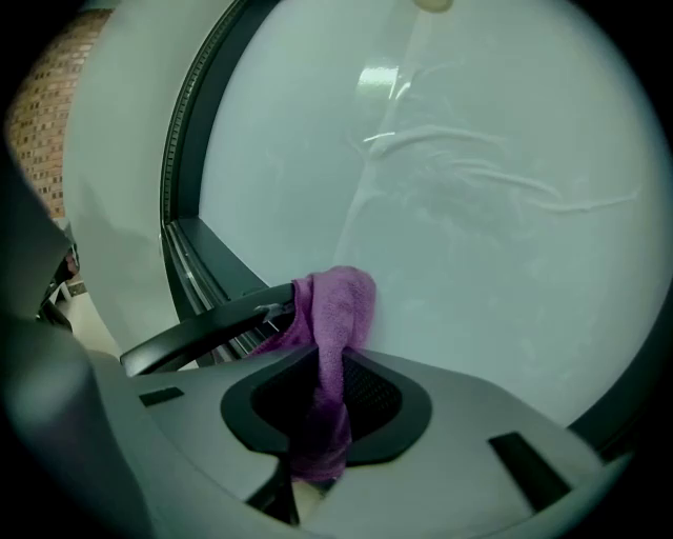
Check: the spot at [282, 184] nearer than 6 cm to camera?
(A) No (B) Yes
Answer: A
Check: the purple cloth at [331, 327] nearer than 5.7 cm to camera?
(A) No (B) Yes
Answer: A
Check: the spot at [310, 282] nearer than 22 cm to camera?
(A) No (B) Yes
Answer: B
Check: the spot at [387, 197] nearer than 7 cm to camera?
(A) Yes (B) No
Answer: B
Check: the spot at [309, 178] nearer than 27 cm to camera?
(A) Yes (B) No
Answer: A
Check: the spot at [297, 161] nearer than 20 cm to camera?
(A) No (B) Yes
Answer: B
